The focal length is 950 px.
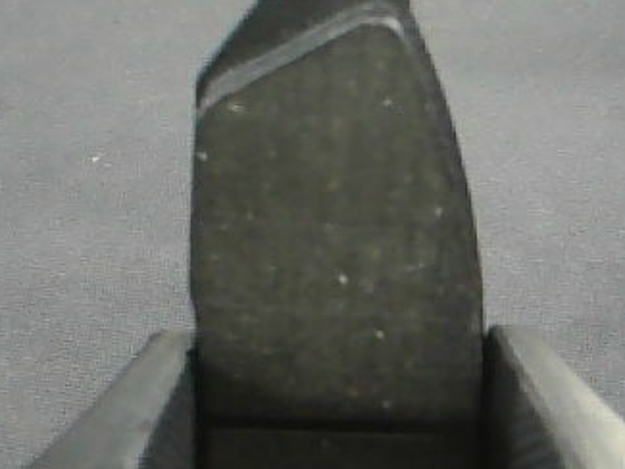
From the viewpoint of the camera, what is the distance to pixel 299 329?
0.117 m

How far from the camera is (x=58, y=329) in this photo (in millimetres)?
479

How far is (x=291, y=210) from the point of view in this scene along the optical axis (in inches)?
4.63

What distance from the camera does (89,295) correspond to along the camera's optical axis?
1.625 feet

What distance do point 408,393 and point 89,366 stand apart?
15.03 inches

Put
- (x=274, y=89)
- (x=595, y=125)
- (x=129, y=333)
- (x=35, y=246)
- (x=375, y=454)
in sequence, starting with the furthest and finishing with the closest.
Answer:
(x=595, y=125) > (x=35, y=246) > (x=129, y=333) > (x=274, y=89) > (x=375, y=454)

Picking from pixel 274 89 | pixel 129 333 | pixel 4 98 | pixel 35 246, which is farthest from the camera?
pixel 4 98

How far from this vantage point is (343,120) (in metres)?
0.115

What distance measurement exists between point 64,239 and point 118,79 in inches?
6.44

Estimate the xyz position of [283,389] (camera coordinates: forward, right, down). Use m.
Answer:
(0.099, -0.003, 0.016)

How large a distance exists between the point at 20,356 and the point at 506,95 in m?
0.335

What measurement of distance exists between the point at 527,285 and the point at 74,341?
8.88 inches

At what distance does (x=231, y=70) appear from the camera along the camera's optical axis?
0.380 ft

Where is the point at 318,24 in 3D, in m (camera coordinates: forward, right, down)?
(0.112, 0.001, -0.025)

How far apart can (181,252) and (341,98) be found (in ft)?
1.335

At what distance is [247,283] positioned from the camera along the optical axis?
119mm

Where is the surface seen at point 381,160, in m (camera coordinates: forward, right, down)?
(0.116, 0.009, -0.009)

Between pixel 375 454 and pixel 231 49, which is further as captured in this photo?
pixel 231 49

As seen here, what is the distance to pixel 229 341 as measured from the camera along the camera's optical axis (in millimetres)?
120

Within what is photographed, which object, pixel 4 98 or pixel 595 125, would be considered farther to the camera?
pixel 4 98

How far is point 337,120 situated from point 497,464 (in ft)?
0.149

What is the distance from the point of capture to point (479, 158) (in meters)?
0.556

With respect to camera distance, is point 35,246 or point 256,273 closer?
point 256,273
